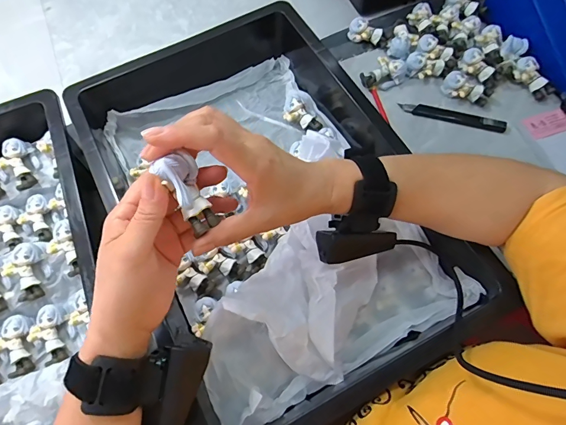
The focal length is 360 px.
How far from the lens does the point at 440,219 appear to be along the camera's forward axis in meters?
0.32

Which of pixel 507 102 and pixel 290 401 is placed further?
pixel 507 102

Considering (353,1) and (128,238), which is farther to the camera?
(353,1)

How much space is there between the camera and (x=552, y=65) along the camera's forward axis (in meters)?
0.46

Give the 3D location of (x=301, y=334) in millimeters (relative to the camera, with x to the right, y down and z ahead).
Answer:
(16, 106, 316)

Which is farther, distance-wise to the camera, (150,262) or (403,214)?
(403,214)

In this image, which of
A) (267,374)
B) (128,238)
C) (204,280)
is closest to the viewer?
(128,238)

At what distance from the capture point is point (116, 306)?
0.755ft

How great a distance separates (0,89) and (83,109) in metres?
0.22

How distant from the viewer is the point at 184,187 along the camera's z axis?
24.1 cm

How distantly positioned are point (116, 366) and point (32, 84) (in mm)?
502

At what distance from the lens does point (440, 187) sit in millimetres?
307

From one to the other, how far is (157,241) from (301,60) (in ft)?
1.24

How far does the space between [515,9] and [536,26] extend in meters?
0.04

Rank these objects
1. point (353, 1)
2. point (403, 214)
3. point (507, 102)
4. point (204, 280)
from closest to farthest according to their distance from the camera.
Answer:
point (403, 214), point (204, 280), point (507, 102), point (353, 1)

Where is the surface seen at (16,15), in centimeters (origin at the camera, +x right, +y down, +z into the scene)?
(-45.5, -33.7, 59.3)

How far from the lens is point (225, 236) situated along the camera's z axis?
26.3cm

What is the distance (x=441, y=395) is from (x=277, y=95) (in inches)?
15.97

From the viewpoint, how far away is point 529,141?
0.46m

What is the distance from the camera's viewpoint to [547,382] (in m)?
0.24

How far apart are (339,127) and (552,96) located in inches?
10.39

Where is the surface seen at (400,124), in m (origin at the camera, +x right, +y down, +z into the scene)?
(0.158, -0.120, 0.500)

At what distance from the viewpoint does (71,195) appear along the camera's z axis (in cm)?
36.3
